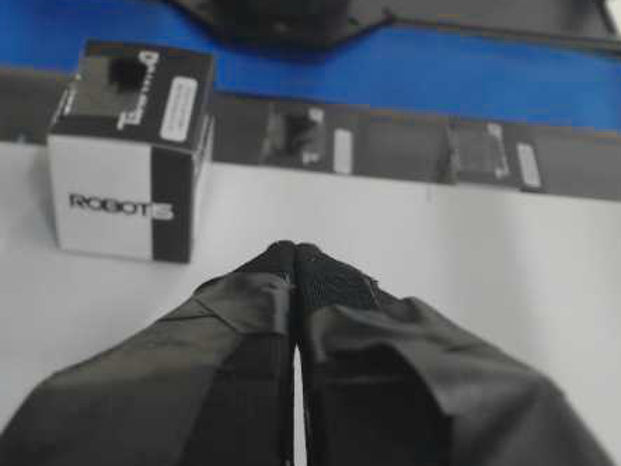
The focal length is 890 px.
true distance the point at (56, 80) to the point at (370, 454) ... 53.0 centimeters
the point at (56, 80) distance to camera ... 56.7 centimeters
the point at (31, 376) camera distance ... 28.1 centimeters
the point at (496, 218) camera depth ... 36.1 centimeters
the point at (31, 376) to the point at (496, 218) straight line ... 18.9 centimeters
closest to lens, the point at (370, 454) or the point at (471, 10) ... The point at (370, 454)
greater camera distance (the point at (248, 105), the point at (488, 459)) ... The point at (248, 105)
